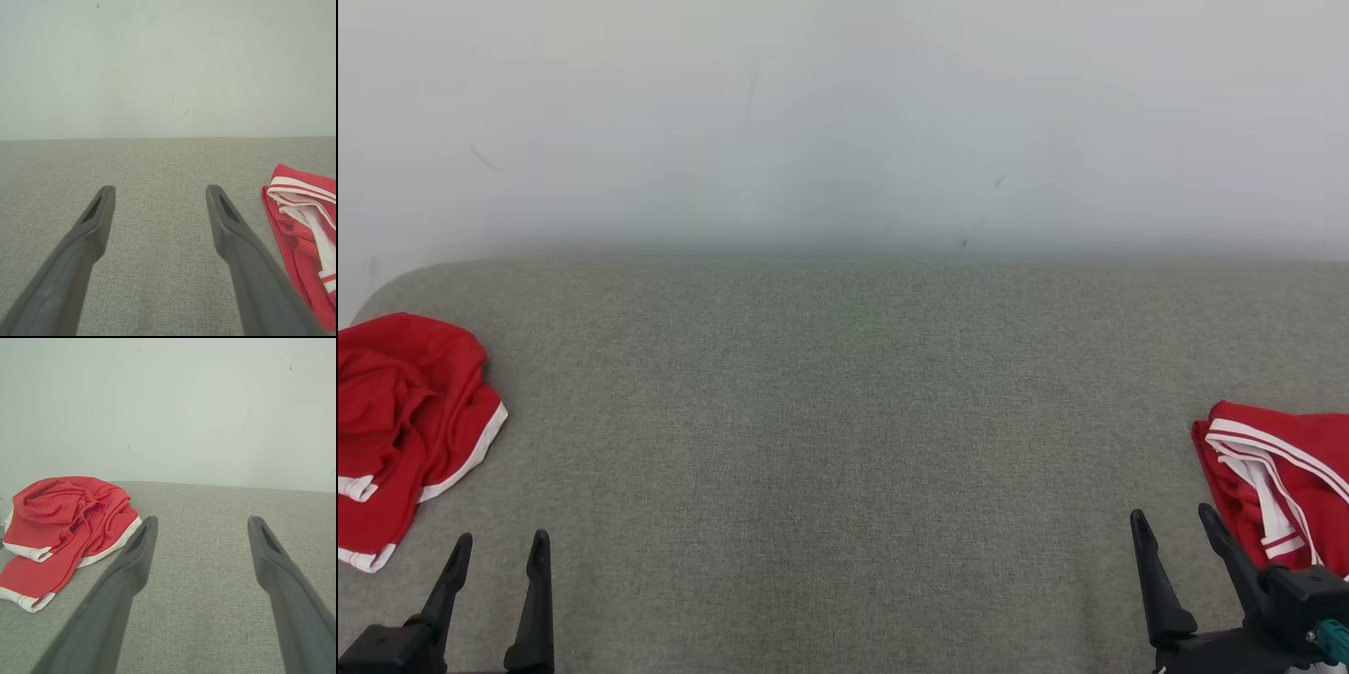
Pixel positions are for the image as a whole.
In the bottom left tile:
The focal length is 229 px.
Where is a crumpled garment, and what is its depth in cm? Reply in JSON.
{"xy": [61, 524], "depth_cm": 28.9}
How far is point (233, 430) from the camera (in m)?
0.574
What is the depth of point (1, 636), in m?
0.193
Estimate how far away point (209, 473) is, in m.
0.629
